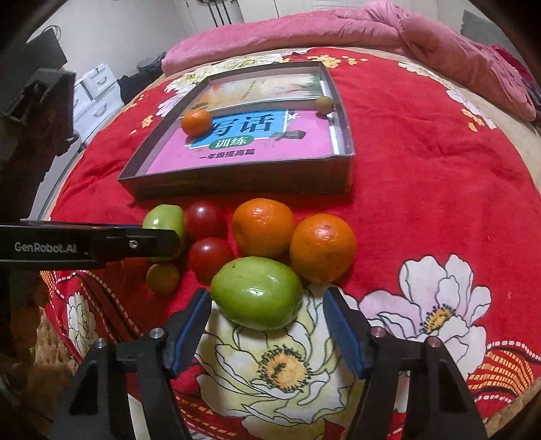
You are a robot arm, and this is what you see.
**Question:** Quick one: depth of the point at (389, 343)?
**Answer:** It's 6.4 centimeters away.

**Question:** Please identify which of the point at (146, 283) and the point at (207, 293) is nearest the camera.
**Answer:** It's the point at (207, 293).

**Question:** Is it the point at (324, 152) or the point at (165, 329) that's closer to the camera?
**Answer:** The point at (165, 329).

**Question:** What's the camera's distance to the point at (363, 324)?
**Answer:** 7.8 centimeters from the camera.

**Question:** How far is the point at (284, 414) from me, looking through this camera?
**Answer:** Maybe 9.2 centimeters.

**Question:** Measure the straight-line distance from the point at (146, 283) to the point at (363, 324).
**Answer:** My estimate is 16.2 centimeters.

